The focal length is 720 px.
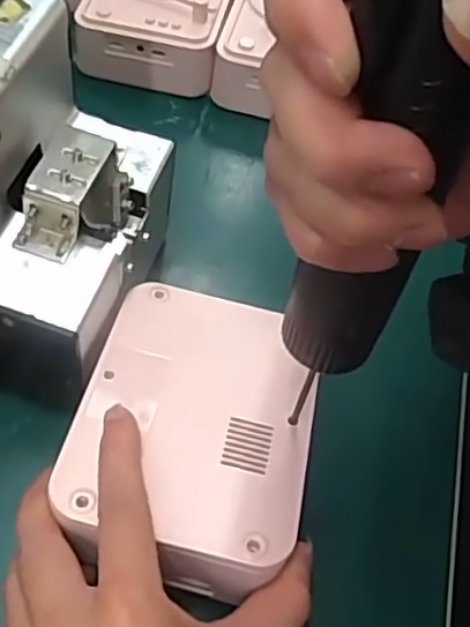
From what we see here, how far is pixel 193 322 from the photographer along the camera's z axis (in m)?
0.344

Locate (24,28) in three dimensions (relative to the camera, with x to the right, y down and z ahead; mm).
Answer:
(-88, -119, 290)

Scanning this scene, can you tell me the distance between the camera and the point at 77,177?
305mm

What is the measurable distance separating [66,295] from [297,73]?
168mm

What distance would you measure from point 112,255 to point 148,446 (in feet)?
0.281

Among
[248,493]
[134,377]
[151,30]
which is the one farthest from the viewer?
[151,30]

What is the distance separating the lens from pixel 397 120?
0.561 feet

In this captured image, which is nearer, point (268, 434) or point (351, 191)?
point (351, 191)

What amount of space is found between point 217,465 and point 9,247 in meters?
0.130

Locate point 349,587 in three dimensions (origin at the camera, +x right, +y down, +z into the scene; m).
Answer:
(0.051, 0.124, 0.333)

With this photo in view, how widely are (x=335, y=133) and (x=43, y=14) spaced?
18.7cm

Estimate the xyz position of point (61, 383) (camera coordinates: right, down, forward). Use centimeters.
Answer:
(-8.6, 3.5, 35.1)

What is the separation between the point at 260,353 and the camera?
1.107 ft

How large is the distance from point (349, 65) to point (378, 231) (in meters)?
0.045

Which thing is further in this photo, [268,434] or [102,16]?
[102,16]

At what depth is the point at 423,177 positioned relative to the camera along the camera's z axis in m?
0.171

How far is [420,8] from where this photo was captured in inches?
6.01

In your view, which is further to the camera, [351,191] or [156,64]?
[156,64]

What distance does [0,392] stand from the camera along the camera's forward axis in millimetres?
348

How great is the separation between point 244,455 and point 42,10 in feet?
0.681

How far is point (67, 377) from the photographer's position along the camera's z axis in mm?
351

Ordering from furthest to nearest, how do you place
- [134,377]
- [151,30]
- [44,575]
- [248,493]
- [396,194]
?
[151,30], [134,377], [248,493], [44,575], [396,194]

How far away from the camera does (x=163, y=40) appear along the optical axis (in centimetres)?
46.2
